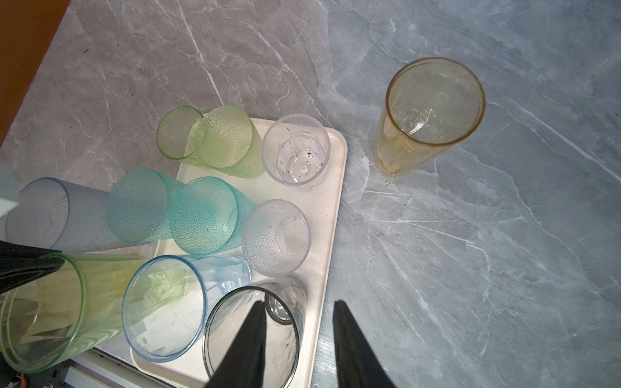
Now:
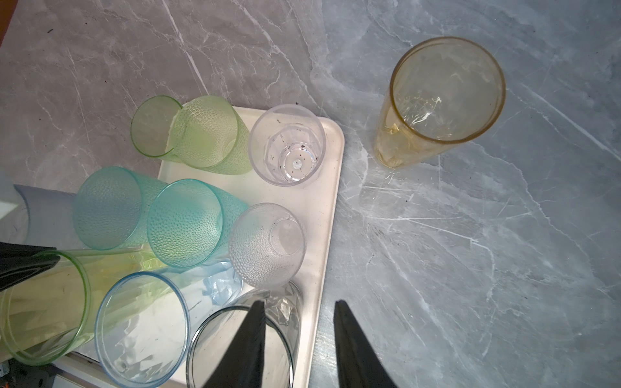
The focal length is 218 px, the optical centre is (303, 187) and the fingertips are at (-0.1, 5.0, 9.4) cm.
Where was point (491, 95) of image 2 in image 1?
[474, 106]
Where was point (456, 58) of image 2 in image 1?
[444, 75]
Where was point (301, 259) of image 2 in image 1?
[306, 256]
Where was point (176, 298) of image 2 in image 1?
[196, 278]
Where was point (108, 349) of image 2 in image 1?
[132, 325]
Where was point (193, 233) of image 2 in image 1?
[207, 229]
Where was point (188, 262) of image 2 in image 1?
[204, 251]
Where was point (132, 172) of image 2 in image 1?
[158, 172]
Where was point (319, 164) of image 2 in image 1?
[324, 169]
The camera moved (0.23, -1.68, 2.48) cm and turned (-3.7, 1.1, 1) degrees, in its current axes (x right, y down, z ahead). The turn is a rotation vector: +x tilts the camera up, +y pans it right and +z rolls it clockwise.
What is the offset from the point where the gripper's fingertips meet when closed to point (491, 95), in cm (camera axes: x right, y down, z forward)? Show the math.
Same point in image 1: (474, 106)
Lens distortion: small
Corrected for the turn = (474, 106) rotated by (3.7, -1.1, -1) degrees = (470, 88)
Disparity in x = 470 − 491 = -21 px
Pixels from centre = 470 − 303 = 167 px
Depth = (focal length × move right − pixels from centre × move ahead) ÷ disparity = (218 × 0.23 − 167 × 2.48) ÷ (-21) = (50.14 − 414.16) ÷ (-21) = -364.02 ÷ (-21) = 17.3 cm
Right of the camera ≈ 15.0 cm
Down from the camera ≈ -6.8 cm
Offset = (right, down, depth) − fingertips = (15.0, -6.8, 17.3) − (-0.1, 5.0, 9.4) = (15.1, -11.8, 7.9) cm
Between the fingers? no
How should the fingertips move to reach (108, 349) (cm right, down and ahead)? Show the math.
Same point in image 1: (132, 325)
Lens distortion: small
Corrected for the turn = (132, 325) rotated by (3.7, -1.1, -1) degrees = (134, 311)
Disparity in y = 311 − 349 = -38 px
Pixels from centre = 311 − 187 = 124 px
Depth = (focal length × move down − pixels from centre × move ahead) ÷ disparity = (218 × (-1.68) − 124 × 2.48) ÷ (-38) = (-366.24 − 307.52) ÷ (-38) = -673.76 ÷ (-38) = 17.7 cm
Right of the camera ≈ -15.8 cm
Down from the camera ≈ 12.4 cm
Offset = (right, down, depth) − fingertips = (-15.8, 12.4, 17.7) − (-0.1, 5.0, 9.4) = (-15.7, 7.4, 8.3) cm
Between the fingers? no
